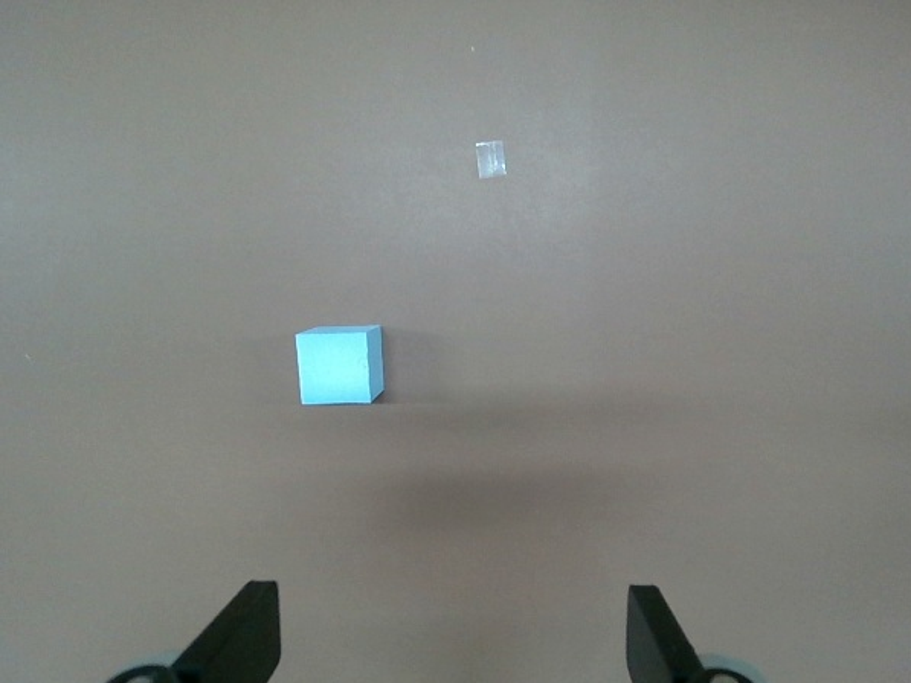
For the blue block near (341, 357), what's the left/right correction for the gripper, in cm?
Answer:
left: 11.7
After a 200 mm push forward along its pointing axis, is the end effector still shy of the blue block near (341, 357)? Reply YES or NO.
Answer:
YES
